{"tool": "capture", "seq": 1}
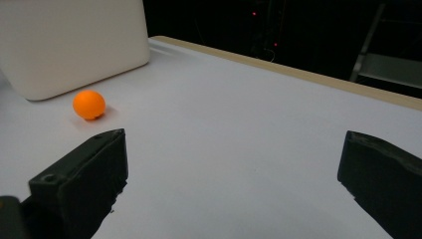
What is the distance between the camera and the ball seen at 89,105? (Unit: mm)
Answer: The ball seen at 89,105 sits about 286 millimeters away.
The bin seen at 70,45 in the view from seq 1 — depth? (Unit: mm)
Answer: Roughly 341 millimeters from the viewpoint.
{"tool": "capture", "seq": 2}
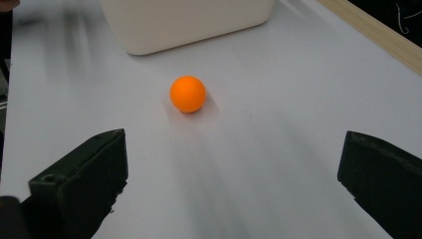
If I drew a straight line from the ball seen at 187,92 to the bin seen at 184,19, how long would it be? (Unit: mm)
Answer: My estimate is 115 millimeters.
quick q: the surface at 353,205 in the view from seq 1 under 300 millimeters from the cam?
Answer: Yep
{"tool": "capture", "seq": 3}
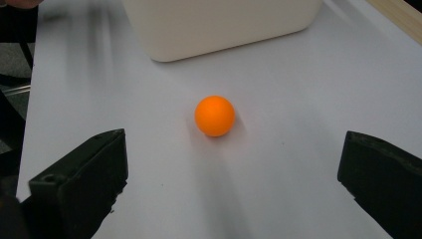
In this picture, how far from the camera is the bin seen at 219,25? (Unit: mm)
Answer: It's about 247 millimeters away.
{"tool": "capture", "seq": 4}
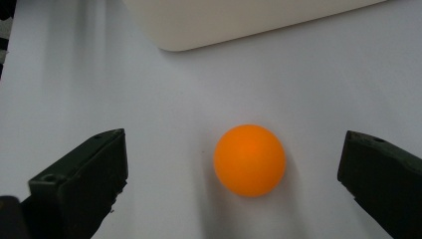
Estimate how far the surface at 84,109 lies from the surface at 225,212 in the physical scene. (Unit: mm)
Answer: Just about 136 millimeters.
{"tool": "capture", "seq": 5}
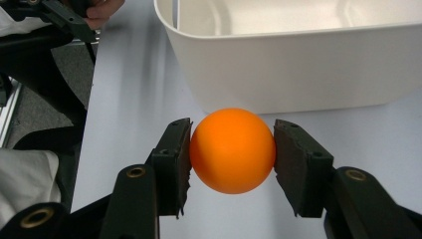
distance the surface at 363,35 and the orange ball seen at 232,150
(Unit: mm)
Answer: Roughly 121 millimeters.
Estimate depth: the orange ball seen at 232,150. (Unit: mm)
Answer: 69 millimeters.
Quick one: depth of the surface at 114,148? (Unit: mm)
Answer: That's 264 millimeters.
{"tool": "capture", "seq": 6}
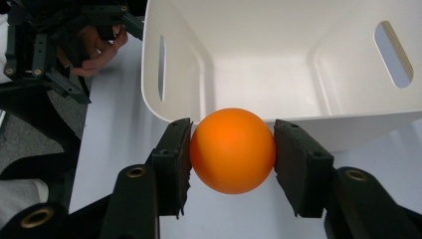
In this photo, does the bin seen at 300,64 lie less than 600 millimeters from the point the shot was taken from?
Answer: Yep
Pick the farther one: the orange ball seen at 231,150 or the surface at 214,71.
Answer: That would be the surface at 214,71.
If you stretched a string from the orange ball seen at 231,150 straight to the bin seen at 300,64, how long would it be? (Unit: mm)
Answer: Roughly 325 millimeters.
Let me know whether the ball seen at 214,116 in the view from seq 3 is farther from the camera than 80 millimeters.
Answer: Yep
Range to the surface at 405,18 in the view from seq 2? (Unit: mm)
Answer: The surface at 405,18 in the view from seq 2 sits about 1149 millimeters away.
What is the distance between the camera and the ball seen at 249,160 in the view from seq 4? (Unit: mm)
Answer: 107 millimeters or so.
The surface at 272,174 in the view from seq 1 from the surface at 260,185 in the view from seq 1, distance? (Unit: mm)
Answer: Roughly 20 millimeters in a straight line.
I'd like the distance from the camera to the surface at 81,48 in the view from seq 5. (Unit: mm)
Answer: It's 1140 millimeters away.
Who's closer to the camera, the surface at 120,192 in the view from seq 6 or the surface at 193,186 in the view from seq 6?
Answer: The surface at 120,192 in the view from seq 6, it seems.
